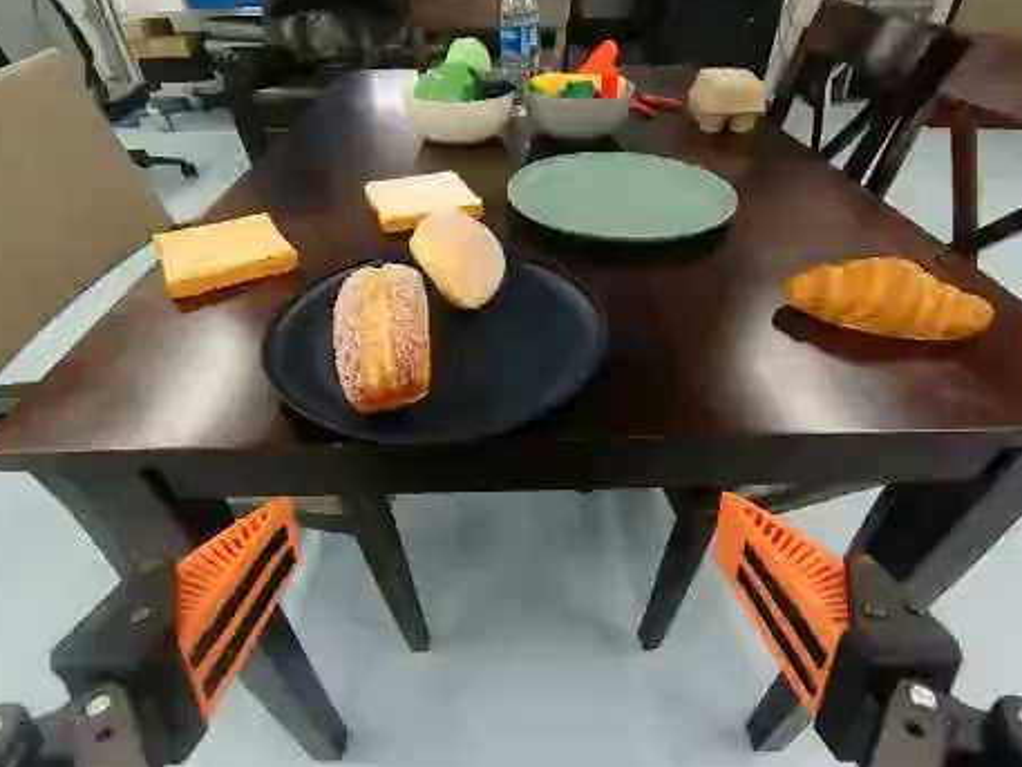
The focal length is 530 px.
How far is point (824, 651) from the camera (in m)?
0.12
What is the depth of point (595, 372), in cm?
33.3
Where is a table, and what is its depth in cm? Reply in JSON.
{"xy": [732, 381], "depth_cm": 34.9}
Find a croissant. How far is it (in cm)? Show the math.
Location: (888, 300)
Opposite edges: (888, 258), (888, 336)
Size in pixels = 336 - 258 = 78 px
Actual size: about 5.7 cm
Distance from the camera = focal length * actual size / size in pixels = 530 * 5.7 / 78 = 38.7 cm
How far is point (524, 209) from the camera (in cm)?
54.1
